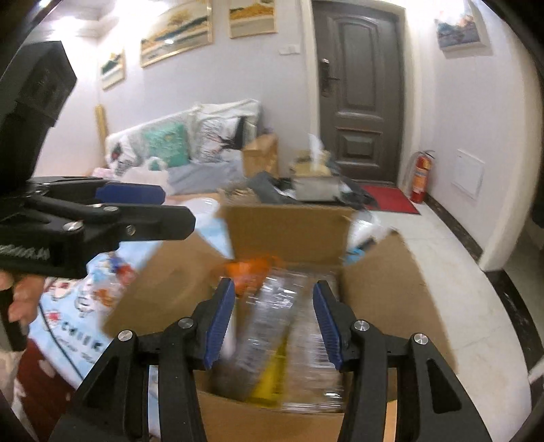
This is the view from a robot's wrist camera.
Report the point-to-point distance between the spot at (211,384) and the orange snack pack at (252,268).
13.5 centimeters

What's the range from the camera to the spot at (211,384)?
15.4 centimeters

In this picture, how far from the camera is the open cardboard box at (289,231)?
20.7 centimeters

Estimate how far the spot at (404,207) lies from the open cardboard box at (289,231) in the physical scene.
176.5 centimeters

Tell me how far into the scene the orange snack pack at (252,268) sits, measured from the camera.
23.4 centimeters

From where the camera stands, is the spot at (174,178) or the spot at (260,174) closer?
The spot at (260,174)

In this image, is the spot at (249,269) over 9 centimeters away from the camera? Write 1 for yes and 0 for no.
1

Give me the difference in range between the spot at (404,207) and the spot at (145,206), the first being farther.
144.4 centimeters

